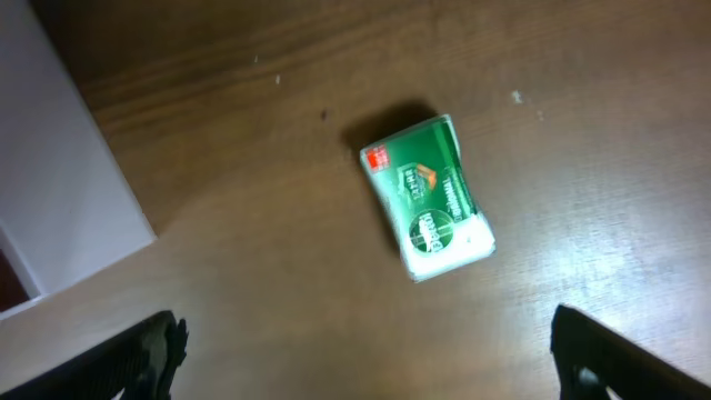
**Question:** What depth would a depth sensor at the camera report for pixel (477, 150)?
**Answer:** 0.233 m

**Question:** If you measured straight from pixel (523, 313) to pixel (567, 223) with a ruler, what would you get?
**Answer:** 0.070 m

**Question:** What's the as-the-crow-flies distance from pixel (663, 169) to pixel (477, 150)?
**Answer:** 0.118 m

